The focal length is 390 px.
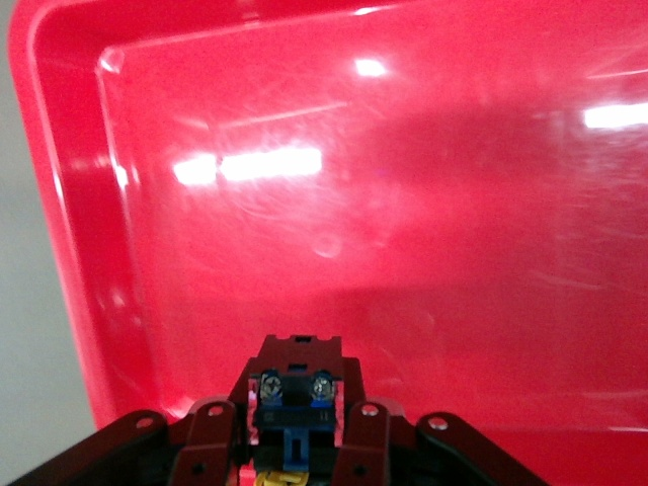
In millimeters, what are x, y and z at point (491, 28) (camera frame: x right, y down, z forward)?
(73, -97, 172)

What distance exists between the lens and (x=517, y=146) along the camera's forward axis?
0.181m

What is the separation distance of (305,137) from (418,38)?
0.224 feet

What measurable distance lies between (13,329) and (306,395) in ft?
0.762

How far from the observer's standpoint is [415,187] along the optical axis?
19.2 centimetres

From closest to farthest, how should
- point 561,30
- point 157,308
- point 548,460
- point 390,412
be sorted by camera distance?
point 390,412
point 561,30
point 548,460
point 157,308

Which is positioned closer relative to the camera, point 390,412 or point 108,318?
point 390,412

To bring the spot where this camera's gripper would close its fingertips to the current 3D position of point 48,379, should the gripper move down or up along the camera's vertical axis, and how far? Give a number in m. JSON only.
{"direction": "down", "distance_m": 0.024}

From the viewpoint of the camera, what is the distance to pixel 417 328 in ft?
0.678

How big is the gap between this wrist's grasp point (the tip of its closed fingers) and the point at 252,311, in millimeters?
68

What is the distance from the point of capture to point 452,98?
0.181 meters

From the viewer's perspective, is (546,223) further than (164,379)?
No

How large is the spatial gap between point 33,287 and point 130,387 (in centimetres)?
8.9

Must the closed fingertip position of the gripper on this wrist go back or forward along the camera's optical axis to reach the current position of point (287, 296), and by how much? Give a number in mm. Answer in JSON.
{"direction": "forward", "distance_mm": 49}

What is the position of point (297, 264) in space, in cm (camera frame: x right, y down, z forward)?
(-1.6, 0.9, 20.9)

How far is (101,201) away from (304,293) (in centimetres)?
11.9

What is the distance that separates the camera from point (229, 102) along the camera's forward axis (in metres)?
0.197

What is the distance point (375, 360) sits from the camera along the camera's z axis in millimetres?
214

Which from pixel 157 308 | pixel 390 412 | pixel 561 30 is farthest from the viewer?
pixel 157 308

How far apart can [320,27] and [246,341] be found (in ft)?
0.549

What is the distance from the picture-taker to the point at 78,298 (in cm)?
20.3

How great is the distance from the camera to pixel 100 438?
0.102 m

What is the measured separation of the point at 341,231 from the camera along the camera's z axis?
20.2 centimetres

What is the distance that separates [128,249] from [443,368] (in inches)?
7.36

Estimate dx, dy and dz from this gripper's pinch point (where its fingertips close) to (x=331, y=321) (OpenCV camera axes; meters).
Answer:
(0.013, -0.022, 0.048)

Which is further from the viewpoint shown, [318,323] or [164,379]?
[164,379]

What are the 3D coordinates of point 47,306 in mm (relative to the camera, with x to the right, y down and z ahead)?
(-175, 37, 242)
